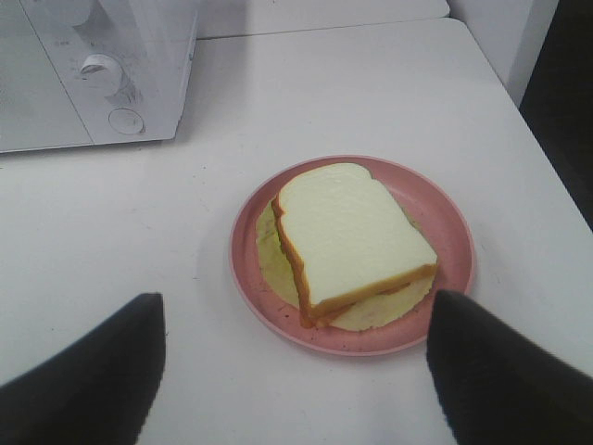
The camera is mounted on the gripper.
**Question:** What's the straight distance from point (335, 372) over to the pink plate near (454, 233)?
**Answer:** roughly 0.161 m

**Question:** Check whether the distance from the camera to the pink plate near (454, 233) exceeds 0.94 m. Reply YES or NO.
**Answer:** NO

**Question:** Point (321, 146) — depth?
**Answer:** 0.524 m from the camera.

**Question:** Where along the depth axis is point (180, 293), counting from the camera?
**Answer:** It's roughly 0.411 m from the lens.

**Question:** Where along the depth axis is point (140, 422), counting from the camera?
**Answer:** I'd estimate 0.104 m.

